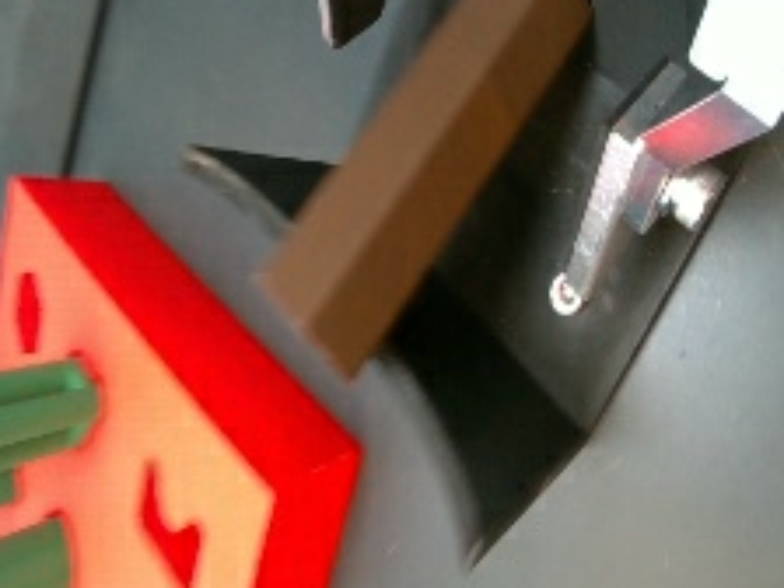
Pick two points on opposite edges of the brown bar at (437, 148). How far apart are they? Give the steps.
Actual size ~ 2.9 cm
Edge pixels: (381, 112), (483, 179)
Apparent size = sqrt((483 - 381)**2 + (179 - 112)**2) = 122 px
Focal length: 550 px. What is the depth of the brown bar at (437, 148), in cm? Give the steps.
Depth = focal length * actual size / apparent size = 550 * 2.9 / 122 = 13.1 cm
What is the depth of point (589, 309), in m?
0.165
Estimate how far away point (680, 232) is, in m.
0.152
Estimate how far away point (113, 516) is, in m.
0.239
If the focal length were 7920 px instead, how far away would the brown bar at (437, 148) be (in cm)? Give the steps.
Depth = focal length * actual size / apparent size = 7920 * 2.9 / 122 = 188.3 cm
